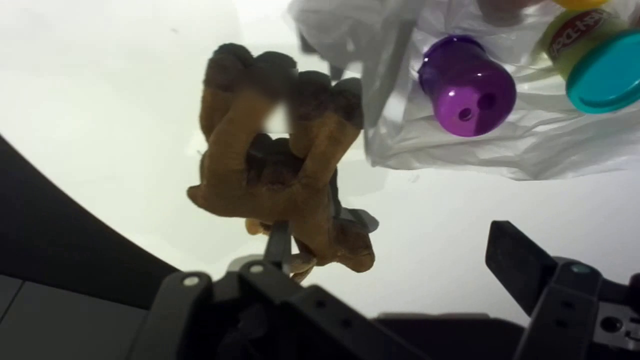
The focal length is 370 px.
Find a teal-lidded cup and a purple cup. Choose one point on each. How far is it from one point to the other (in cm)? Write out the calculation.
Teal-lidded cup: pixel (590, 62), depth: about 20.3 cm
Purple cup: pixel (465, 90), depth: about 20.8 cm
Offset across the image: about 6.8 cm
Depth offset = 20.8 - 20.3 = 0.5 cm
Total distance = sqrt(offset across the image^2 + depth offset^2) = sqrt(6.8^2 + 0.5^2) = 6.8 cm
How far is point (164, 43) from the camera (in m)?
0.243
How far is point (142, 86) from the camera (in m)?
0.264
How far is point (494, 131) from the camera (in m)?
0.231
